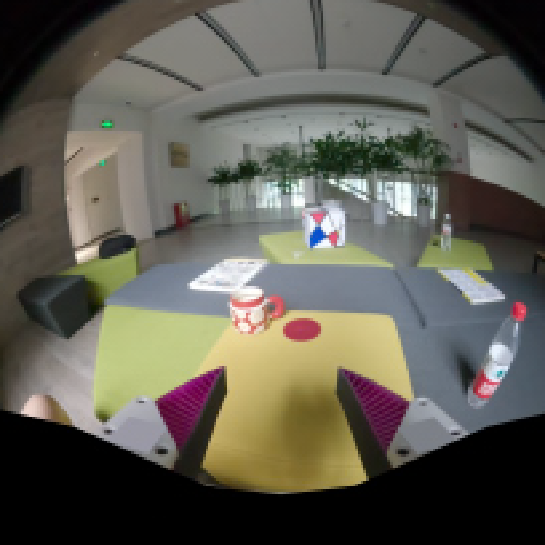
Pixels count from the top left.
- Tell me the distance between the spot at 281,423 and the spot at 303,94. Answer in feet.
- 19.8 ft
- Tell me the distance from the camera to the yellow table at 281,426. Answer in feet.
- 1.0 ft
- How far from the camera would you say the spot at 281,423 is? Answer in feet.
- 1.0 ft
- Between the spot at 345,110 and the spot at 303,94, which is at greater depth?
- the spot at 345,110
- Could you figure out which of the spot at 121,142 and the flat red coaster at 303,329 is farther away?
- the spot at 121,142
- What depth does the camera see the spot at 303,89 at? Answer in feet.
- 12.5 ft
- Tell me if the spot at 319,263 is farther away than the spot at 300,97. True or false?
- false
